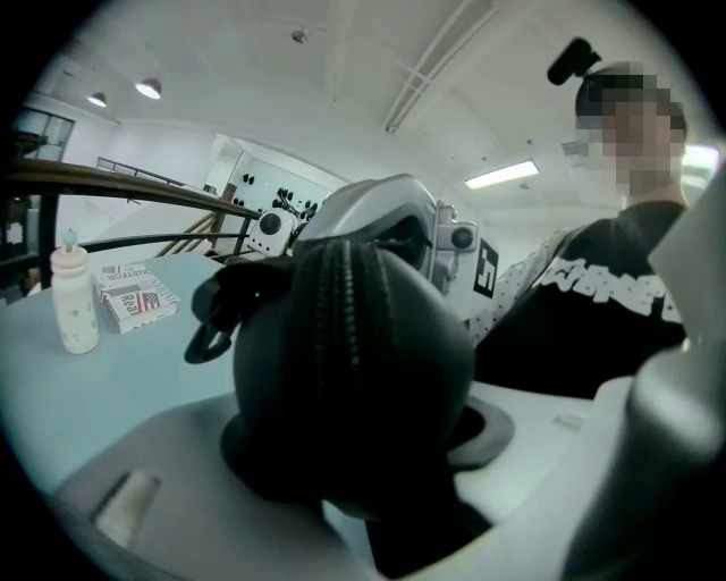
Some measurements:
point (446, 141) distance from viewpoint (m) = 2.3
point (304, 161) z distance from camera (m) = 2.6
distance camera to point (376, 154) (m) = 2.8
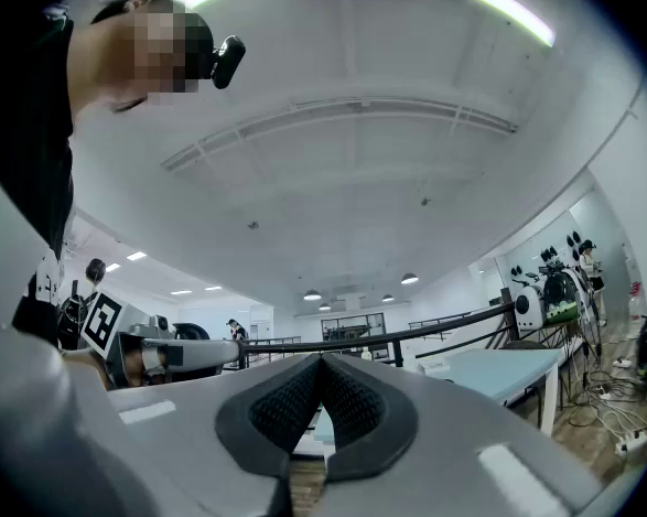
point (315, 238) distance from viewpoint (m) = 4.6
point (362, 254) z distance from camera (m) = 5.5
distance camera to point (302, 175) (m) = 2.8
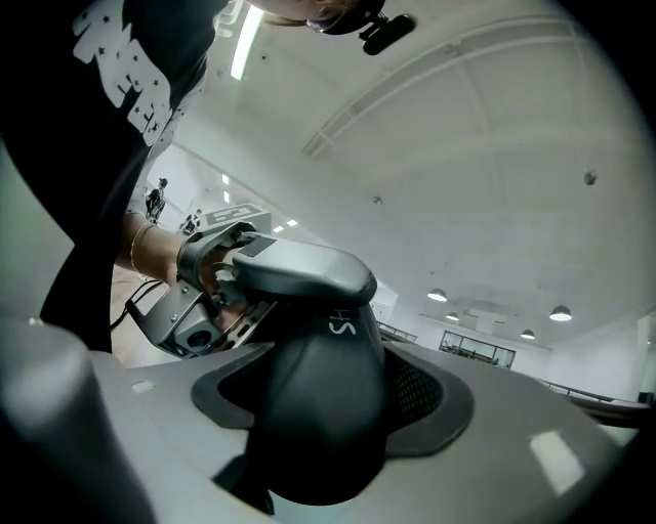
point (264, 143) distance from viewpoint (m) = 2.4
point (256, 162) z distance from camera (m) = 2.6
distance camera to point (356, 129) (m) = 2.1
